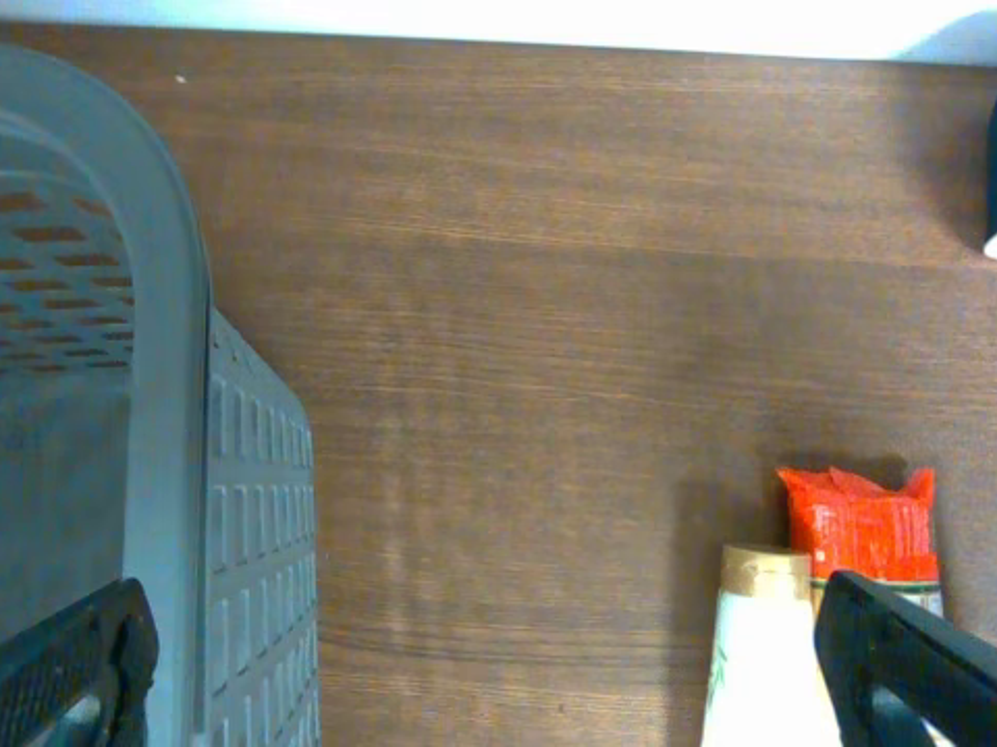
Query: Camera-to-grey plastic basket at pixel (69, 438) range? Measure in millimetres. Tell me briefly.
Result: Estimated at 431 mm.
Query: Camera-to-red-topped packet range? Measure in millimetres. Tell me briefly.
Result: Estimated at 382 mm.
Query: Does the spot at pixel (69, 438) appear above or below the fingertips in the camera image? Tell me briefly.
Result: The spot at pixel (69, 438) appears above the fingertips in the camera image.
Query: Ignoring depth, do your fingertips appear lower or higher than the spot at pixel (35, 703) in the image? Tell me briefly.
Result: In the image, the fingertips appear higher than the spot at pixel (35, 703).
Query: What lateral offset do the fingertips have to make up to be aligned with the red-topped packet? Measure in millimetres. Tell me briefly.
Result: For the red-topped packet: 210 mm right.
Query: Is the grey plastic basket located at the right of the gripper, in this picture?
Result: No
